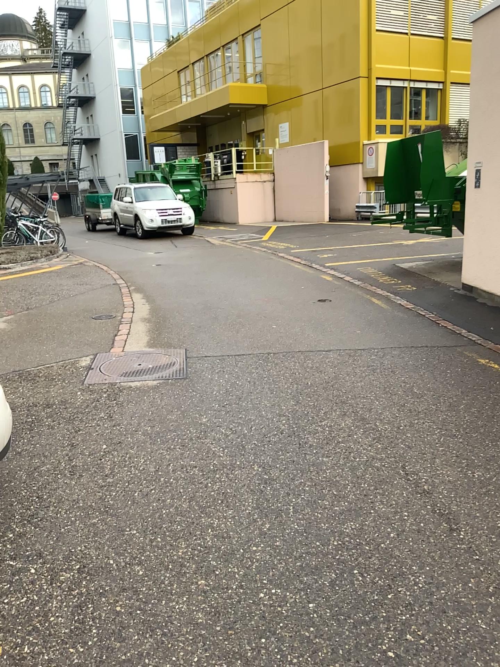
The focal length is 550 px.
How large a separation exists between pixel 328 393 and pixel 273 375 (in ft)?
1.77

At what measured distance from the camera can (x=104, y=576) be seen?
2275mm

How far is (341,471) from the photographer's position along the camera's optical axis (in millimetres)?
3059

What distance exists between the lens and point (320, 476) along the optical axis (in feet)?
9.88

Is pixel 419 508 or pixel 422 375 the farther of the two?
pixel 422 375

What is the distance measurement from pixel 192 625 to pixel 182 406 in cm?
202

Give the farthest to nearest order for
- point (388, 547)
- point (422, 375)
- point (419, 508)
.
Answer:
point (422, 375) > point (419, 508) > point (388, 547)

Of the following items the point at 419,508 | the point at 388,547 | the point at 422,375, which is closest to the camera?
the point at 388,547

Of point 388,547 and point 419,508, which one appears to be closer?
point 388,547

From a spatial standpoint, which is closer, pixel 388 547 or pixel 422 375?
pixel 388 547

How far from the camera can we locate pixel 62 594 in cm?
218

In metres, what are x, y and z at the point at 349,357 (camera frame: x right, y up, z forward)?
(0.88, -0.27, 4.88)

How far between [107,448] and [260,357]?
1878 millimetres

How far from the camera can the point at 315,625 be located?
2.01 m

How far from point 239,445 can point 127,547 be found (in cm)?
107

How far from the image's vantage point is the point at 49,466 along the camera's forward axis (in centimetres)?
314

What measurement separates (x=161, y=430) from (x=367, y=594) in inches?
71.4

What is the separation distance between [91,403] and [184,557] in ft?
6.28

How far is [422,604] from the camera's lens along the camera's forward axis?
6.88 feet

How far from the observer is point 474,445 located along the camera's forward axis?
3336 mm

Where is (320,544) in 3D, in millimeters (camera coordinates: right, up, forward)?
(315, -964, 2443)

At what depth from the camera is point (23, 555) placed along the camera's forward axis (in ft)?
7.91

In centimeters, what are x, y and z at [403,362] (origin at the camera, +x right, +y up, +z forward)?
(134, -31, 480)
